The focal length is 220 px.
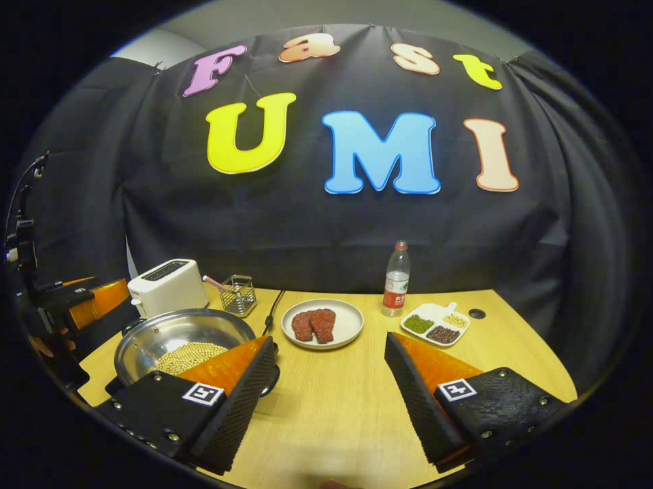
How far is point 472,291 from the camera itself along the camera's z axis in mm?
622

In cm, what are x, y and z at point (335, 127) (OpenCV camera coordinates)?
(2.6, -40.4, 57.4)

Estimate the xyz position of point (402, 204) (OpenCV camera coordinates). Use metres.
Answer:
(0.223, -0.136, 0.606)

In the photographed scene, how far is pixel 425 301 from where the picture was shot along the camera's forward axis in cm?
60.7

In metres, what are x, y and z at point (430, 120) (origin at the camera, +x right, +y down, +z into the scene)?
(0.330, -0.450, 0.531)

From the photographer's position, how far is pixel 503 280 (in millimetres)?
582

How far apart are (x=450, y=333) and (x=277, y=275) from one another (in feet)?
1.834

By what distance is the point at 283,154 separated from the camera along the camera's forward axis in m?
0.608

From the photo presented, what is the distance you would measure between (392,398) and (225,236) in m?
0.704

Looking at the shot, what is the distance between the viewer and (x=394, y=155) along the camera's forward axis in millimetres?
575

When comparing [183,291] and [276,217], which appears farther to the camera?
[276,217]

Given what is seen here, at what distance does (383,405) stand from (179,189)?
3.003ft

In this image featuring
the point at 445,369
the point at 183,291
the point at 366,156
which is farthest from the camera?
the point at 366,156

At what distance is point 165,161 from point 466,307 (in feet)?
3.830

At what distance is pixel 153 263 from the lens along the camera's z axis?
680 millimetres

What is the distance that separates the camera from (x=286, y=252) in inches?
26.92

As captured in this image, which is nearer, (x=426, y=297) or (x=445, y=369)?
(x=445, y=369)

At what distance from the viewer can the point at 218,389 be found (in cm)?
6.2

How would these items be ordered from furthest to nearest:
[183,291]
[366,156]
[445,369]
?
[366,156], [183,291], [445,369]

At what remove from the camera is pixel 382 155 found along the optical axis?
58.0cm

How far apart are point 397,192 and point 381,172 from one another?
0.080 metres

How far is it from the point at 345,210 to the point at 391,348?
543mm

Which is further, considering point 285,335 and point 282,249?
point 282,249
